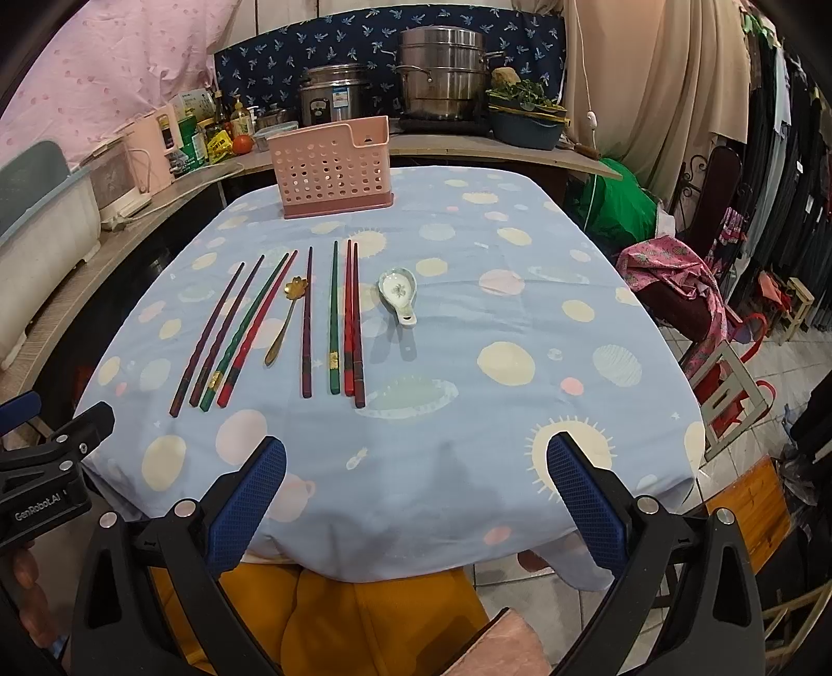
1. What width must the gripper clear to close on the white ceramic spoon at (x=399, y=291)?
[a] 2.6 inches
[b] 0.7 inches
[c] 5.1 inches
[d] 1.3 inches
d
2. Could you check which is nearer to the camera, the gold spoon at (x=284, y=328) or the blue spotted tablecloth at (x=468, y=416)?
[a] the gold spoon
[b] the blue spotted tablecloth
b
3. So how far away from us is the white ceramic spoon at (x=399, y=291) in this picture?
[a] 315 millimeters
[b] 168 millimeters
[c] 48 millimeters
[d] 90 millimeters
a
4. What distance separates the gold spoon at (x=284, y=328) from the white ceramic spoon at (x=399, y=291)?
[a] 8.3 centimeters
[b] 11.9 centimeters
b
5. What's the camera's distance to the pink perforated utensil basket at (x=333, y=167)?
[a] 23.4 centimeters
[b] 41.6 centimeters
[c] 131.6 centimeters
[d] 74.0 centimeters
b
